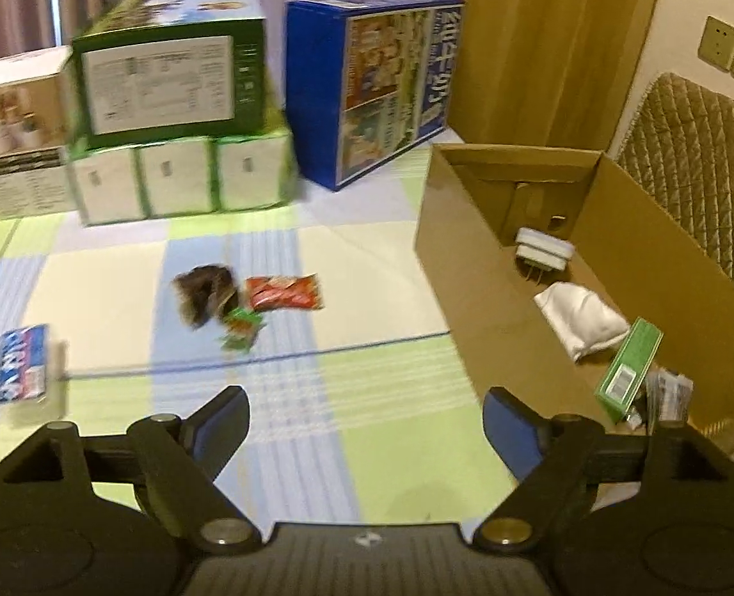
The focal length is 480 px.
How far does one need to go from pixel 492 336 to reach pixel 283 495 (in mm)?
193

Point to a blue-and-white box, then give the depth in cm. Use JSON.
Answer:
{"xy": [22, 366], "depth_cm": 31.8}

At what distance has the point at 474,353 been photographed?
391mm

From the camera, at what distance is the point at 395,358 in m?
0.415

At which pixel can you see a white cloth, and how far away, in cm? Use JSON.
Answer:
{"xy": [579, 321], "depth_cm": 40.1}

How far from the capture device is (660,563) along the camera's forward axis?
0.048 metres

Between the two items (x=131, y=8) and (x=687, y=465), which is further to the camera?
(x=131, y=8)

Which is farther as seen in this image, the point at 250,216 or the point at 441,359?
the point at 250,216

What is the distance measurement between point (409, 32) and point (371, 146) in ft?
0.516

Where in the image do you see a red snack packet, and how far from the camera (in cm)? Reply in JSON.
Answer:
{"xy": [285, 292], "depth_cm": 44.0}

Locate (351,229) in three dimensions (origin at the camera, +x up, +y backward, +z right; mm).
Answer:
(78, -538, -18)

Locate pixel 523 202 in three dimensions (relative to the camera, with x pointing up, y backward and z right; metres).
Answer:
(0.104, -0.496, 0.171)

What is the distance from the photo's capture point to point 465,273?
0.391 m

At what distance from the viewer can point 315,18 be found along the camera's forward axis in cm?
45.0

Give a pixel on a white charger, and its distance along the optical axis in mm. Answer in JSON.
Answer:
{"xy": [544, 250], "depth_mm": 467}

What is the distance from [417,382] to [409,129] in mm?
407

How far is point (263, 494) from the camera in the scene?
31.3 cm

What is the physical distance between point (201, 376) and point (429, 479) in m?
0.201

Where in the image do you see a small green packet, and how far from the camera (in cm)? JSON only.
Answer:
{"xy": [243, 330], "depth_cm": 40.5}

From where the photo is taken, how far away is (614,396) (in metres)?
0.328

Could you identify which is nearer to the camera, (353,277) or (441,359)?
(441,359)

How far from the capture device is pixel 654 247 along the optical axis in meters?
0.420

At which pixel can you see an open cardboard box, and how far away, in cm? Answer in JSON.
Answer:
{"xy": [694, 282], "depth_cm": 37.0}
